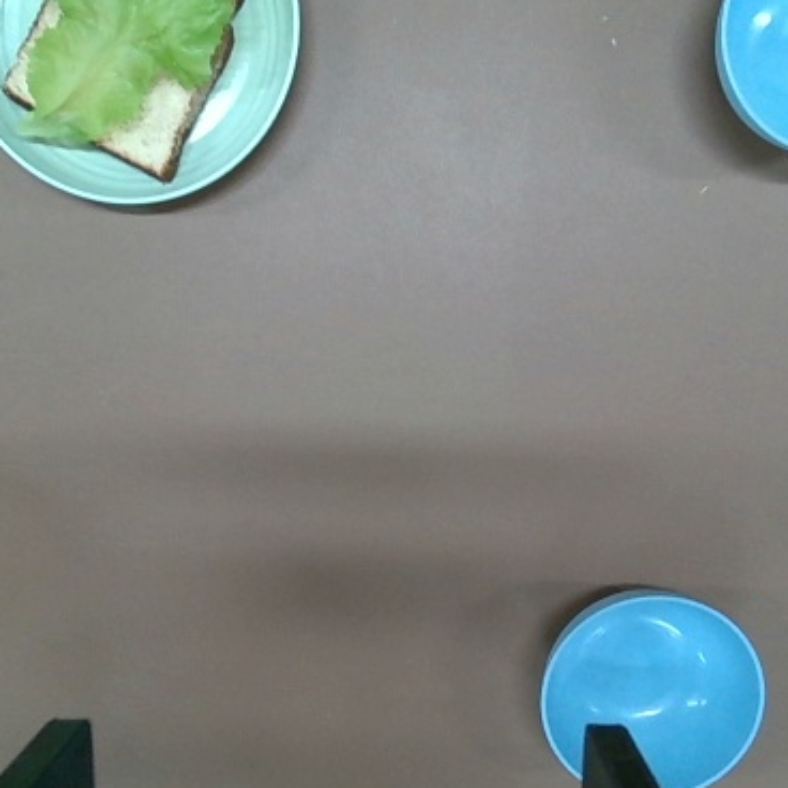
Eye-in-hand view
Can you confirm the blue bowl near <647, 660> lies to the right of the end effector? True or false? Answer: True.
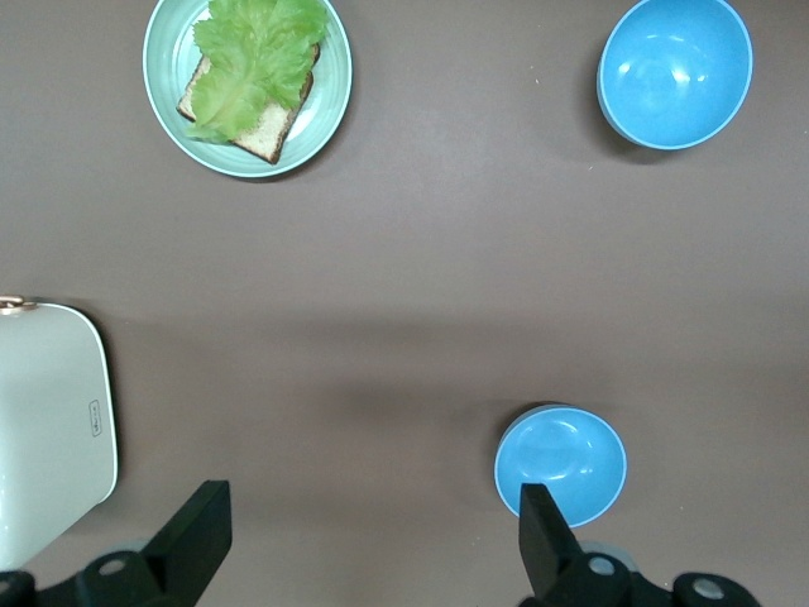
Can you confirm the blue bowl near <563, 448> lies to the right of the end effector? True or false? Answer: True.
